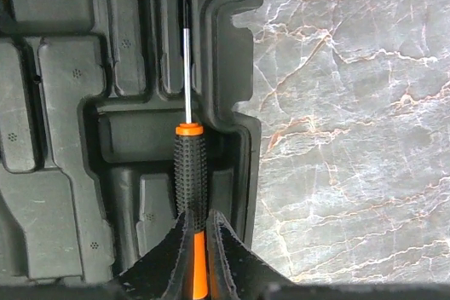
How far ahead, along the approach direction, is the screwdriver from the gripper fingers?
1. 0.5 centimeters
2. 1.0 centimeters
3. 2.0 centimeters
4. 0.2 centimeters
3
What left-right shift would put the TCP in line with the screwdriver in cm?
left: 0.5 centimeters
